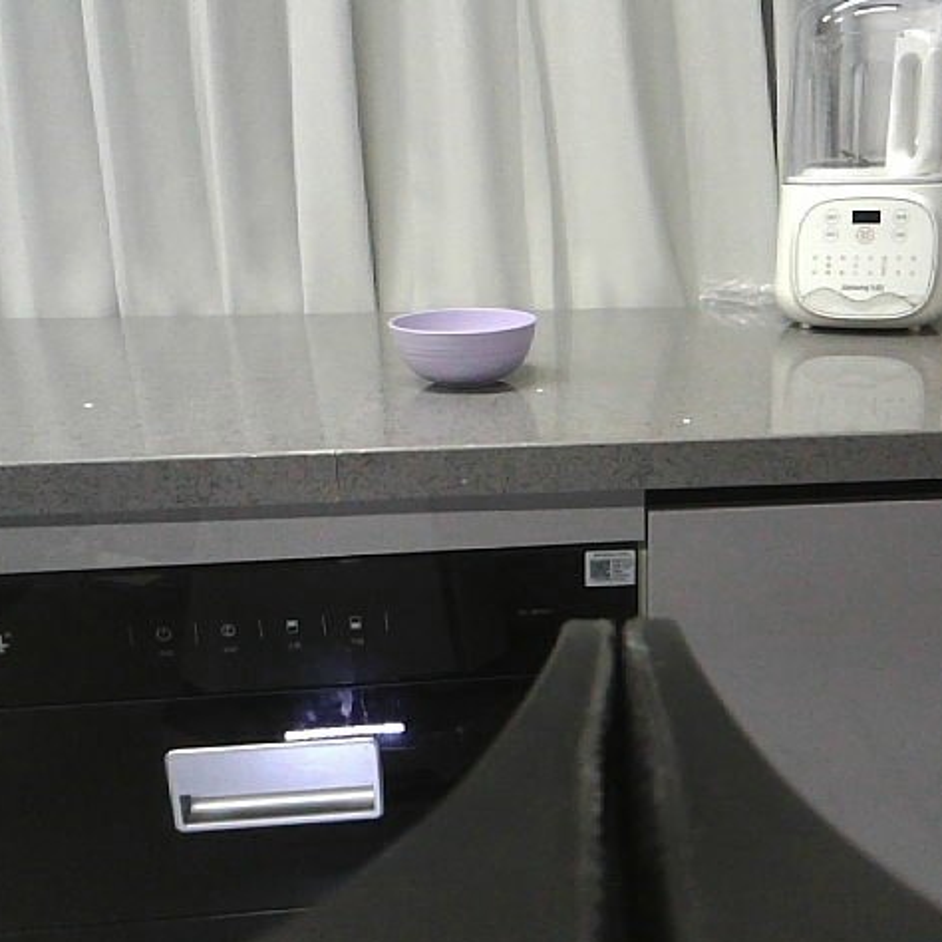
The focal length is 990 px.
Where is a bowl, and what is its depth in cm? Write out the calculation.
Pixel: (452, 346)
Edges: (396, 347), (529, 347)
Size in the image = 529 − 396 = 133 px
Actual size ≈ 11.6 cm
Distance = focal length × actual size / size in the image = 990 × 11.6 / 133 = 86.3 cm
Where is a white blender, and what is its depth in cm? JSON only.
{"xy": [867, 237], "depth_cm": 107.6}
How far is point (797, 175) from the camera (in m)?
1.17
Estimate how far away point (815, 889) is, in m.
0.07
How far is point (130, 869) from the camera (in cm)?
81.4
